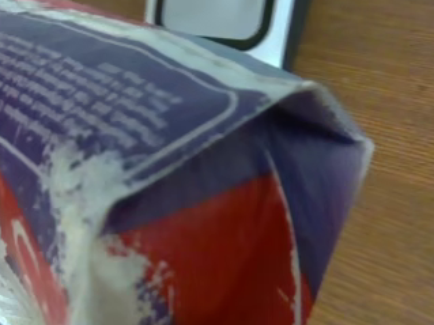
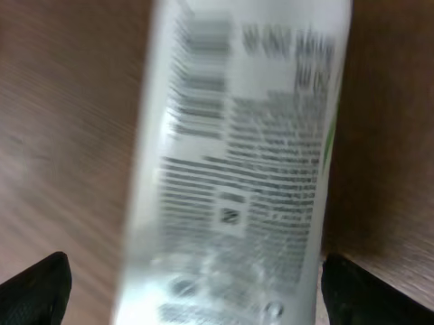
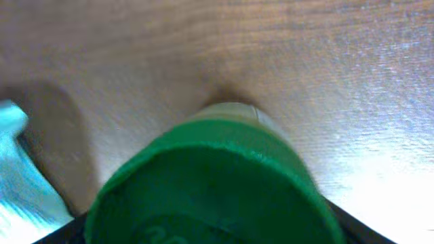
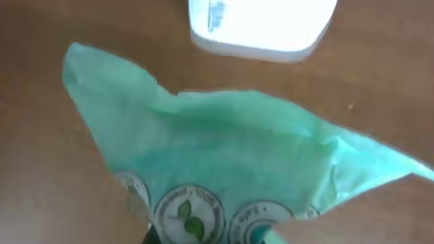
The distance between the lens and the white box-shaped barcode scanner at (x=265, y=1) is 7in.
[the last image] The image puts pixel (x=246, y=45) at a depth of 9in.
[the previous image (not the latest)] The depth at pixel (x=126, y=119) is 6in.
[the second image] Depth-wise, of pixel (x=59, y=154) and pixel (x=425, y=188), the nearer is pixel (x=425, y=188).
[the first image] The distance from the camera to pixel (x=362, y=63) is 12in.
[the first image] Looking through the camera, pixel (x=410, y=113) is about 11in away.
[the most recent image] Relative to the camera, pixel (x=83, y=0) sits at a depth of 9in.
